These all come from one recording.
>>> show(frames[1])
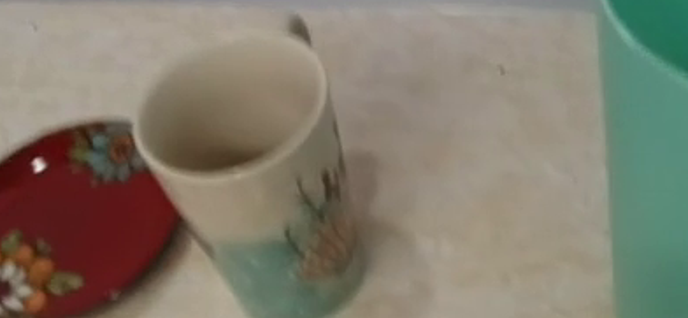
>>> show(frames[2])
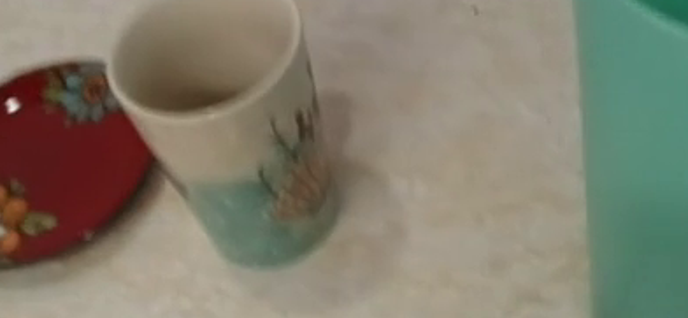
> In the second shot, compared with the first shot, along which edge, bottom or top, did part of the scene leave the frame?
top
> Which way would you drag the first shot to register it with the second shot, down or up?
up
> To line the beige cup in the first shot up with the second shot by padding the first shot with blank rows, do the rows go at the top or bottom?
bottom
